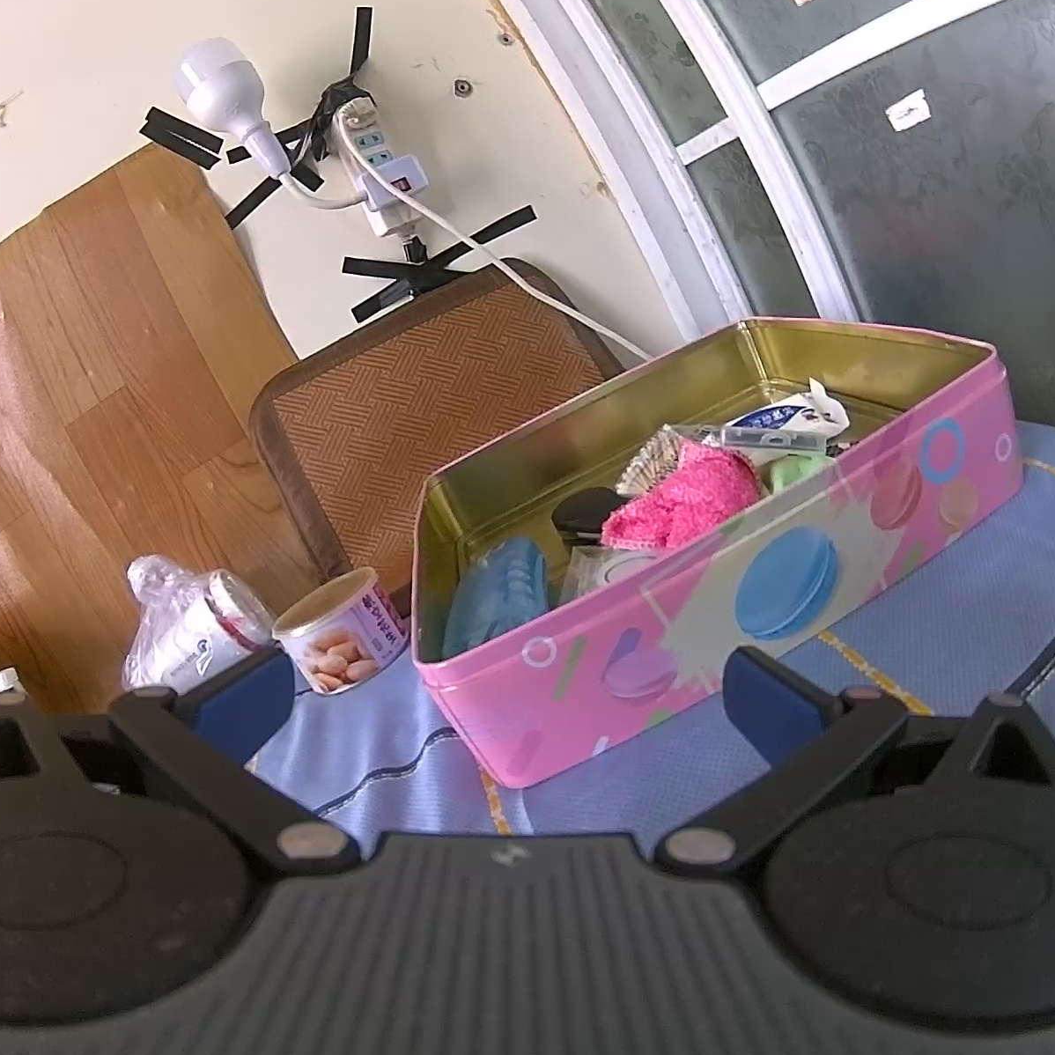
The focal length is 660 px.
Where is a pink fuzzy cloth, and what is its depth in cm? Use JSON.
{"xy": [683, 493], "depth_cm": 30.8}
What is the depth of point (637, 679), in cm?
23.9
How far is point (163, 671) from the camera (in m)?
0.549
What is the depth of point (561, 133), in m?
0.698
